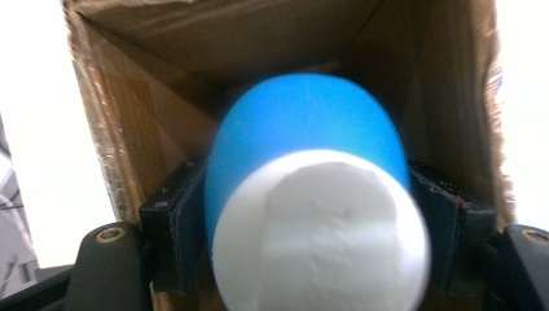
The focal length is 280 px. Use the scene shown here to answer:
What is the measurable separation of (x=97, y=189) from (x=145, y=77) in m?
0.214

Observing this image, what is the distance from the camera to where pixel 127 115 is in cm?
8.0

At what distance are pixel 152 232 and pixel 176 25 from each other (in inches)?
2.34

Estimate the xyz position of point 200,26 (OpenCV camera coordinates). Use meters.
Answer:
(-0.024, -0.041, 0.089)

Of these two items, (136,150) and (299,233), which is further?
(136,150)

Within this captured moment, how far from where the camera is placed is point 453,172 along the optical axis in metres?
0.074

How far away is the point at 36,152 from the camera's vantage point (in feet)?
0.865

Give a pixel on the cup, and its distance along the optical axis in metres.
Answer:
(311, 195), 0.058 metres

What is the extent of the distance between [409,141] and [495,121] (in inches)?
1.68

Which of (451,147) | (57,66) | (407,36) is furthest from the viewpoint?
(57,66)

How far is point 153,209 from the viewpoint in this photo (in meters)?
0.064

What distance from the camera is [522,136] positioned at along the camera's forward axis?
0.224 metres

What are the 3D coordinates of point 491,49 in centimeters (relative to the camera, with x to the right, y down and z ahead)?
(5.0, -2.5, 6.5)

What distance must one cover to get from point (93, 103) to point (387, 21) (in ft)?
0.356

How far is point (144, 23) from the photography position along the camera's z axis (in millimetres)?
78

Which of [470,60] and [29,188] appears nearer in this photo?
[470,60]

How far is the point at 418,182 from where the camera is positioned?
7.8cm

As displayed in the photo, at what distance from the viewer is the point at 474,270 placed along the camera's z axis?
66 mm
